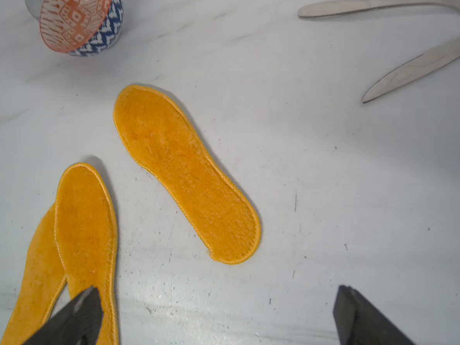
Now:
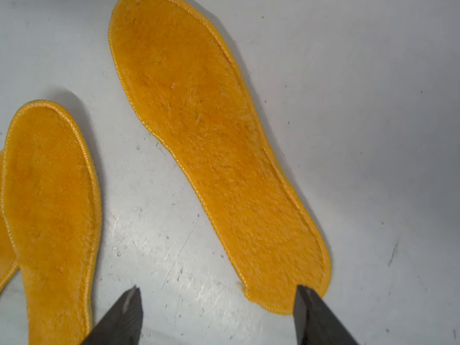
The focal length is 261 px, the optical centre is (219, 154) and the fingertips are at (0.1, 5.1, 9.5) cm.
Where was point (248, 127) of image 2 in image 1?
[194, 147]
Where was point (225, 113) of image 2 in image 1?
[181, 142]
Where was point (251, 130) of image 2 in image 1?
[196, 148]
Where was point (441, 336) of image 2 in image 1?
[338, 251]
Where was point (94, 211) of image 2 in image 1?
[112, 225]
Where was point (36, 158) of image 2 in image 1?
[75, 199]
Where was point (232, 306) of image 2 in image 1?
[206, 269]
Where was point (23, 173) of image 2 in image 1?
[68, 210]
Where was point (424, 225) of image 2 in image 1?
[309, 179]
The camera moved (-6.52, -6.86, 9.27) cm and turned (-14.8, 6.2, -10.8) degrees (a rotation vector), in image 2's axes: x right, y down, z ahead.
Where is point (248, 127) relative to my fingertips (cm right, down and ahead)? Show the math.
Match in image 1: (194, 147)
Lens distortion: small
Without the rotation = (194, 147) rotated by (14.8, -6.2, 10.8) degrees = (172, 69)
Parallax in x = 172 - 248 = -76 px
Pixels from centre = 172 - 219 = -47 px
Depth = (focal length · move right - pixels from centre · move ahead) / parallax = (261 · (-6.52) - (-47) · 9.27) / (-76) = (-1701.72 - (-435.69)) / (-76) = -1266.03 / (-76) = 16.7 cm
Right of the camera = (x - centre x) · depth / focal length = (248 - 219) · 16.7 / 261 = 1.9 cm
Down from the camera = (y - centre y) · depth / focal length = (127 - 154) · 16.7 / 261 = -1.7 cm
From the fingertips = (right, down, depth) - fingertips = (1.9, -1.7, 16.7) - (0.1, 5.1, 9.5) = (1.8, -6.8, 7.2) cm
Would the fingertips close on that exact spot? no
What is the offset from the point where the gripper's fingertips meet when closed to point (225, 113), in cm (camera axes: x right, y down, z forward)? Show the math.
Match in image 1: (181, 142)
Lens distortion: small
Without the rotation = (181, 142) rotated by (14.8, -6.2, 10.8) degrees = (159, 61)
Parallax in x = 159 - 225 = -66 px
Pixels from centre = 159 - 219 = -60 px
Depth = (focal length · move right - pixels from centre · move ahead) / parallax = (261 · (-6.52) - (-60) · 9.27) / (-66) = (-1701.72 - (-556.2)) / (-66) = -1145.52 / (-66) = 17.4 cm
Right of the camera ≈ 0.4 cm
Down from the camera ≈ -2.5 cm
From the fingertips = (right, down, depth) - fingertips = (0.4, -2.5, 17.4) - (0.1, 5.1, 9.5) = (0.3, -7.6, 7.9) cm
Would the fingertips close on that exact spot? no
